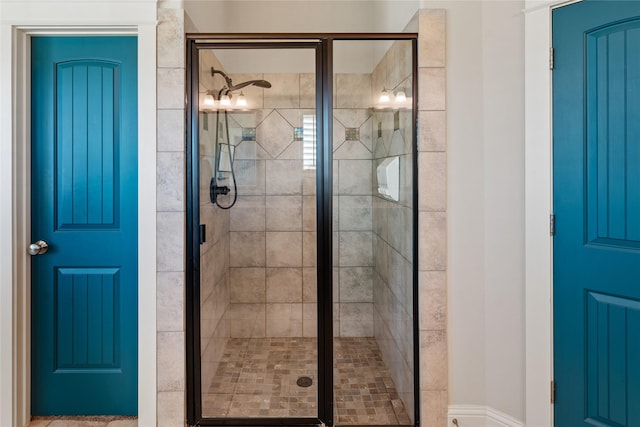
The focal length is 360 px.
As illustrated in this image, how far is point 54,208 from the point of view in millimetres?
1903

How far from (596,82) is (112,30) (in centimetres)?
227

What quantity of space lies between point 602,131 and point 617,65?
0.27m

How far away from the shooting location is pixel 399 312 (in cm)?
191

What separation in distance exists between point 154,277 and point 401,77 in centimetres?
160

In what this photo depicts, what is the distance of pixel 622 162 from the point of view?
1490 millimetres

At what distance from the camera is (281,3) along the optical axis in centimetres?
288

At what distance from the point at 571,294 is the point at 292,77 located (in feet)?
5.42

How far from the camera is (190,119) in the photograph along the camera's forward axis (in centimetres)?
183

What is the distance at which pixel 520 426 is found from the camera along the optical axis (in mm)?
1740

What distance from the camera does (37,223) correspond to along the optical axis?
190cm

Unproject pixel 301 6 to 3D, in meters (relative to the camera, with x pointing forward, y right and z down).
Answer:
(2.88, -0.15, -1.65)

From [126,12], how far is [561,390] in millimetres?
2733

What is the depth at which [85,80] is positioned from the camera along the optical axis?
1.89 m

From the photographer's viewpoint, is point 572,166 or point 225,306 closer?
point 572,166

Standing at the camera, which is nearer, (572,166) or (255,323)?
(572,166)

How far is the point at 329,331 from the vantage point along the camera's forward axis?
1.86 meters

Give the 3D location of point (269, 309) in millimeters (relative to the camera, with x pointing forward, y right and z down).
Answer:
(1881, -262, 499)

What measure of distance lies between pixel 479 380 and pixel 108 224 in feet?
6.80

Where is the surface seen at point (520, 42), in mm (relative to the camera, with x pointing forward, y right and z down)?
(1713, 949, -809)
